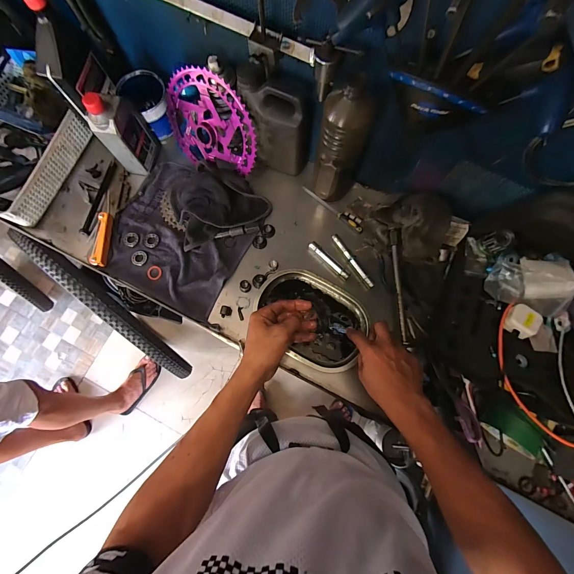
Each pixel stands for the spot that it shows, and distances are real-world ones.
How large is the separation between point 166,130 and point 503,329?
77.5 centimetres

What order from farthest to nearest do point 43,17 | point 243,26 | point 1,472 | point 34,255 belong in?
point 1,472, point 34,255, point 43,17, point 243,26

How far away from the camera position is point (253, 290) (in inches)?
23.81

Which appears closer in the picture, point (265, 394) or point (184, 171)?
point (184, 171)

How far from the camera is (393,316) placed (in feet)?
1.923

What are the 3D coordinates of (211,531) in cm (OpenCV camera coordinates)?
(-6.7, 21.9, 26.9)

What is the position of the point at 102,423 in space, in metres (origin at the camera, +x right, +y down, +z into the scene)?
(-0.805, 0.596, 1.310)

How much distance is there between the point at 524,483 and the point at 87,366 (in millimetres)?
1600

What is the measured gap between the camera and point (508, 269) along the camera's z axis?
0.494 metres

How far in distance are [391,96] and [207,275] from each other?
434 millimetres

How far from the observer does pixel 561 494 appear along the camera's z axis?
501 mm

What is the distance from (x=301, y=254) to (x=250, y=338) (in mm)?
249

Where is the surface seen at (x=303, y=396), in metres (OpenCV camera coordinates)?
(0.075, 0.492, 1.354)

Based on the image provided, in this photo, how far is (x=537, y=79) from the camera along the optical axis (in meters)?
0.320

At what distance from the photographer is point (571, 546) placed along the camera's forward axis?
0.487 m

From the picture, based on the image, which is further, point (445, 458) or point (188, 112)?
point (188, 112)

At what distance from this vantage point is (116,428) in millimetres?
1333

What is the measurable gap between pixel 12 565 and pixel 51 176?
5.628 feet

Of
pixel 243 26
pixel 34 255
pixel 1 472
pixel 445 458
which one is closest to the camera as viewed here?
pixel 445 458

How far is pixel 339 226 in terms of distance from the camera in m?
0.640

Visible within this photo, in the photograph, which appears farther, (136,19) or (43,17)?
(136,19)

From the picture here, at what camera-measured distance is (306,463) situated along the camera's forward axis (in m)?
0.383

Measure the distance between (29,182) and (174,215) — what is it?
26.9 centimetres
